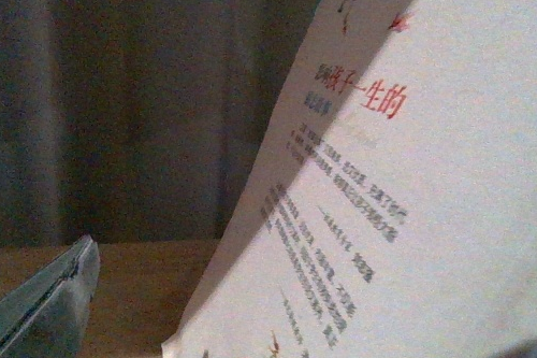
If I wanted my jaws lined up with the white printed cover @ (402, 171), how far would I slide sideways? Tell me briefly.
Approximately 25mm right.
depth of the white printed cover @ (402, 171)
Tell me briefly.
84mm, roughly.
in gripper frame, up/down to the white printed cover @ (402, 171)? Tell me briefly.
You need 27mm up.
